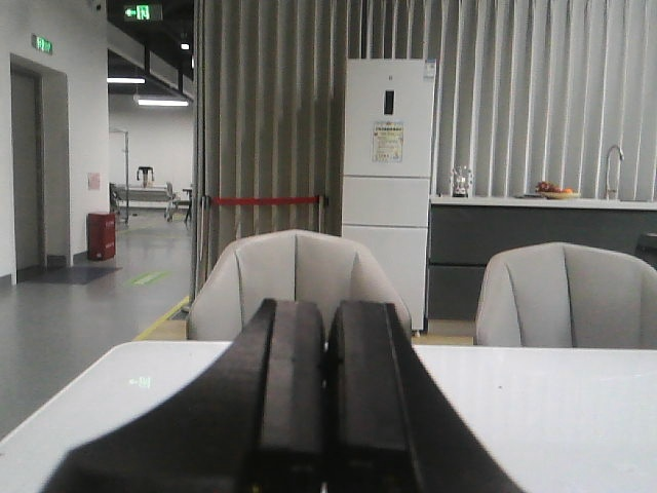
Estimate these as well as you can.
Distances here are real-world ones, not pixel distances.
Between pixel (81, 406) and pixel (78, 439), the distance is 0.09 m.
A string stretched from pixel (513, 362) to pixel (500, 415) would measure 0.22 m.
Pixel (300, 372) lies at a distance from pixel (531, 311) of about 1.12 m.
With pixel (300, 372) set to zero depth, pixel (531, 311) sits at 1.02 m.
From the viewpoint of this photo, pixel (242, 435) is 0.07 m away.
